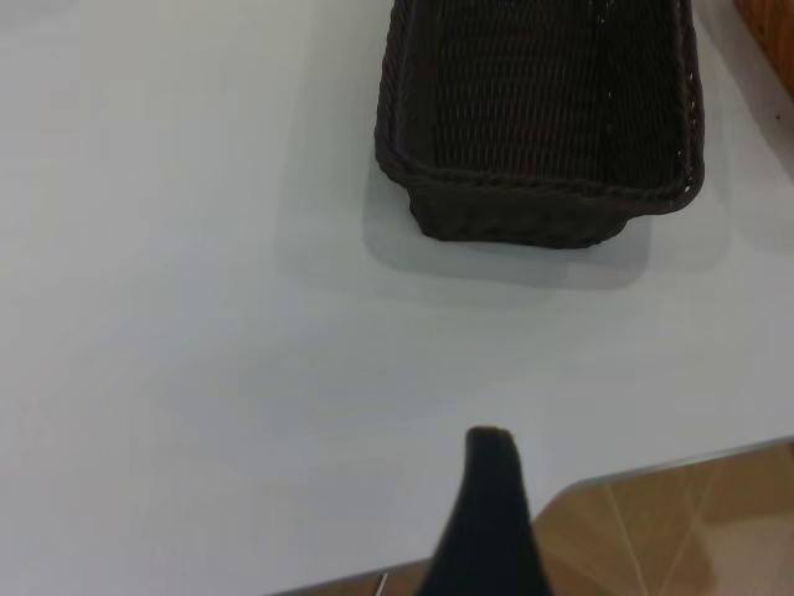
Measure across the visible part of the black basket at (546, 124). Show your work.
Real size: about 20.3 cm
Edges: (376, 124), (704, 124)
Size in the image = 704 - 376 = 328 px
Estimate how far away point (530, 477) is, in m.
0.467
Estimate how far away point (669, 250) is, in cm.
54.5
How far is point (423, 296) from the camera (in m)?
0.526
